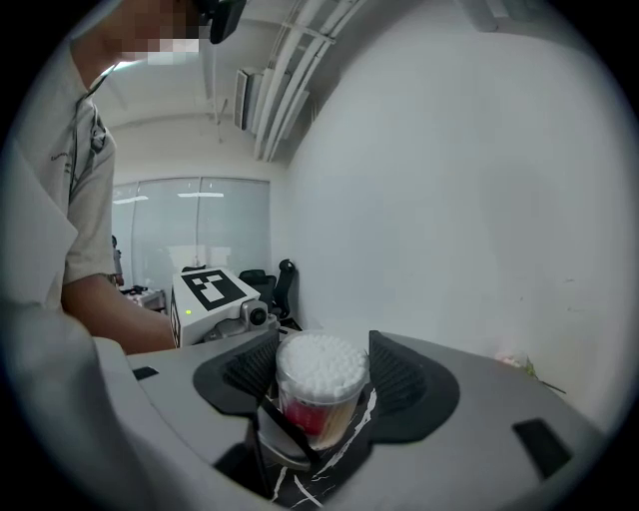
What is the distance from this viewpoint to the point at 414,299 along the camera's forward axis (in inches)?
23.82

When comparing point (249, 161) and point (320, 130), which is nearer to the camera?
point (320, 130)

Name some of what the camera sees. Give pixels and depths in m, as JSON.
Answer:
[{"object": "lid", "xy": [321, 360], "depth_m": 0.078}]

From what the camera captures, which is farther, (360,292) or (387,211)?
(360,292)

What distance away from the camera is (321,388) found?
6.3 cm

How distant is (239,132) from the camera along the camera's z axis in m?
2.03

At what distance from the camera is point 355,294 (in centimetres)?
99.6

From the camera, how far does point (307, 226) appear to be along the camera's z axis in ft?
5.59

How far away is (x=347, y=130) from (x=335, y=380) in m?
1.35

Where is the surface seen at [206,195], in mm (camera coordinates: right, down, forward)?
(-1826, -1001, 1941)

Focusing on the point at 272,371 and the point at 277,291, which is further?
the point at 277,291

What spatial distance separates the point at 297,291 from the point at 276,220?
49.32 inches

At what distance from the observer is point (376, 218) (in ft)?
2.60

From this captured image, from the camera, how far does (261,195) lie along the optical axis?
7.655ft

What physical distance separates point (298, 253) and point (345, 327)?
1230mm

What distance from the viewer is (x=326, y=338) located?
0.10 metres

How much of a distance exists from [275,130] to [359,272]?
83.79 inches

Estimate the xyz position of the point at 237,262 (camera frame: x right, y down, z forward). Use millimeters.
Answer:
(-1349, 71, 2219)
